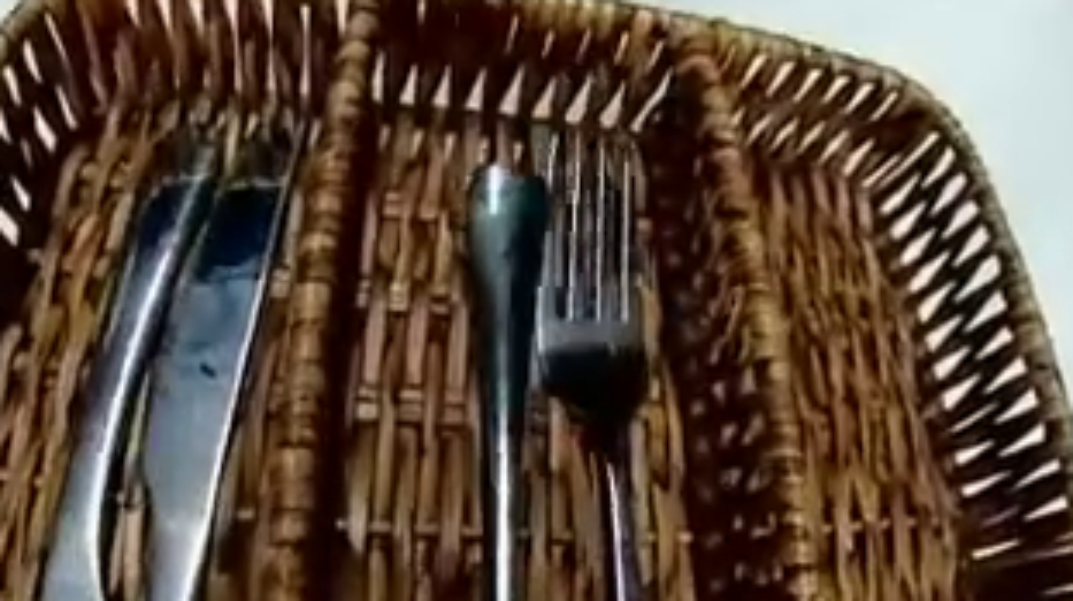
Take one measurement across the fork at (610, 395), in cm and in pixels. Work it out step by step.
Physical size ~ 2.1 cm
Edges: (553, 395), (643, 395)
Size in pixels = 643 - 553 = 90 px
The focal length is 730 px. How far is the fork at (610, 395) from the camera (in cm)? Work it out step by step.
Distance from the camera = focal length * physical size / size in pixels = 730 * 2.1 / 90 = 17.0 cm
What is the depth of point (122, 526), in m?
0.133
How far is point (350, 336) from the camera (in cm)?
16.1
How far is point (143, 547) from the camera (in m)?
0.132
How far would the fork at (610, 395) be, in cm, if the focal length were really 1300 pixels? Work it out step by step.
Distance from the camera = focal length * physical size / size in pixels = 1300 * 2.1 / 90 = 30.3 cm
